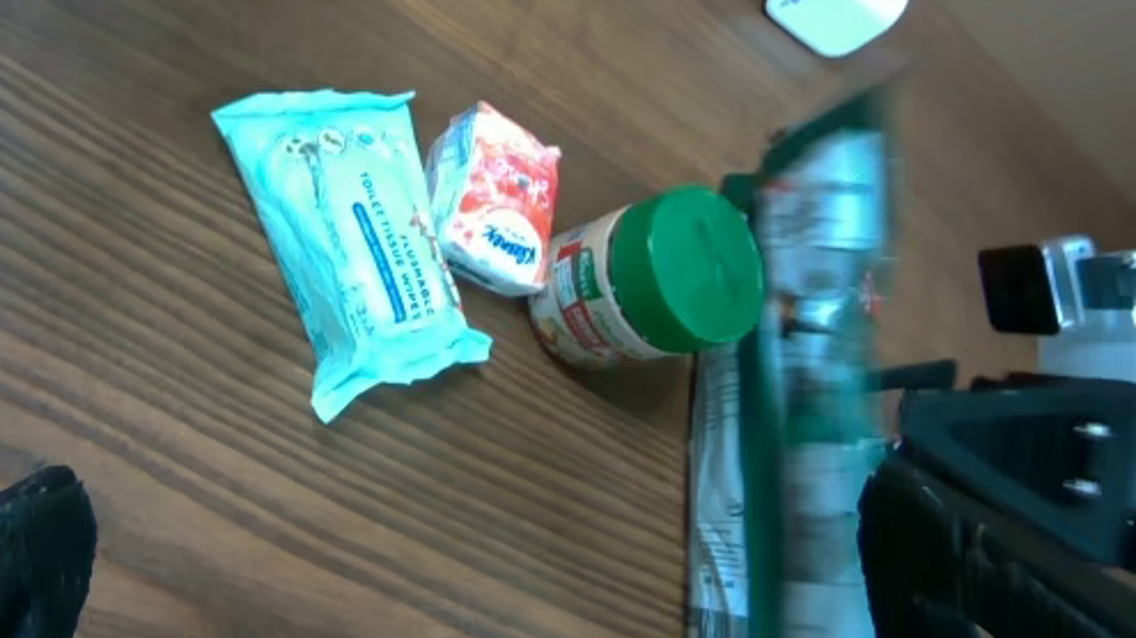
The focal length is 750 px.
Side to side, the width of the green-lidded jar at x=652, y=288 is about 6.0 cm.
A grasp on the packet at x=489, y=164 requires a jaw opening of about 5.5 cm.
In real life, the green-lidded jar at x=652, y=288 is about 10.1 cm long.
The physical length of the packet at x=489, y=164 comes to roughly 7.7 cm.
